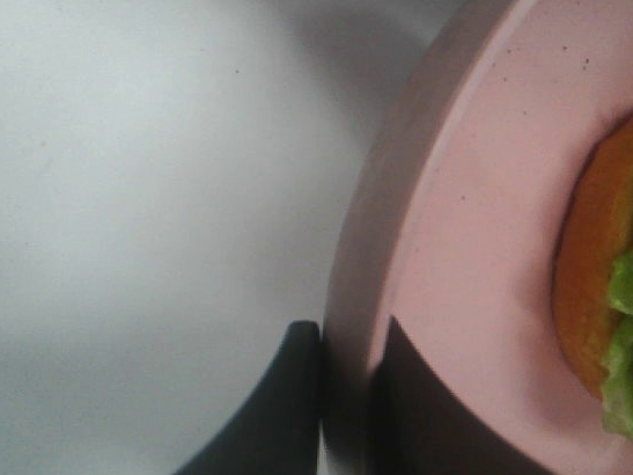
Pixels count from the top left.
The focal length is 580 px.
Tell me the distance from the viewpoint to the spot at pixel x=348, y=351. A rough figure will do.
About 9 cm.
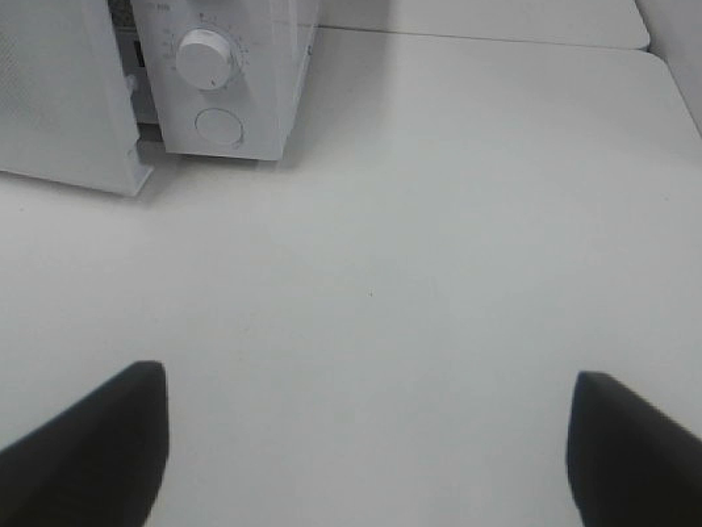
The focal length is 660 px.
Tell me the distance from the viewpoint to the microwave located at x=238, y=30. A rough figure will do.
About 44 cm.
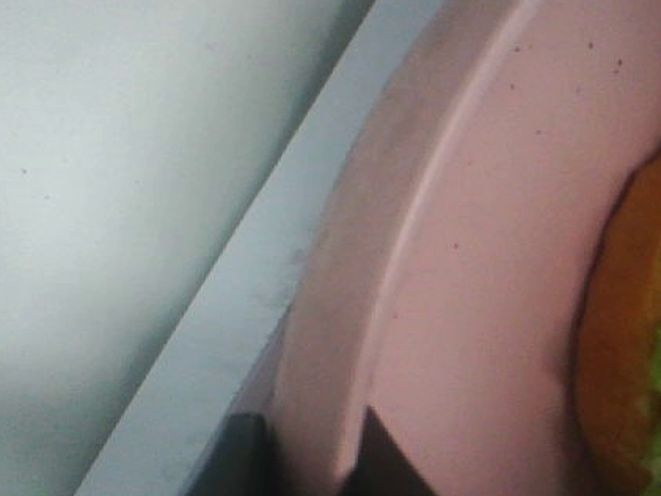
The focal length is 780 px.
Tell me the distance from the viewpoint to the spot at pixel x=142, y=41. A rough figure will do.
About 16 cm.
